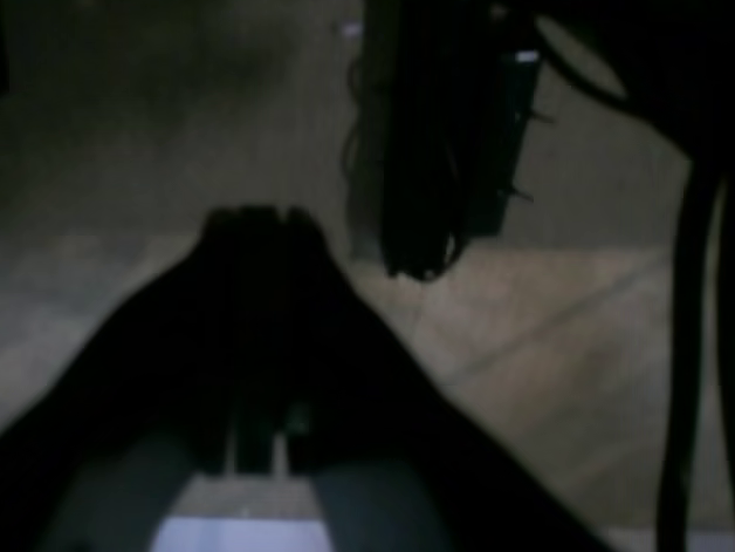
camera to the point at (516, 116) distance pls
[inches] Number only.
23.3
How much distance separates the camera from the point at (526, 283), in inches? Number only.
32.0
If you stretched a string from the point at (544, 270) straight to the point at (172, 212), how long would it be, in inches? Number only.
17.3
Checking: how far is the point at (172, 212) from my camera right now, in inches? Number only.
26.6
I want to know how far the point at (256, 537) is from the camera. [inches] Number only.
39.9
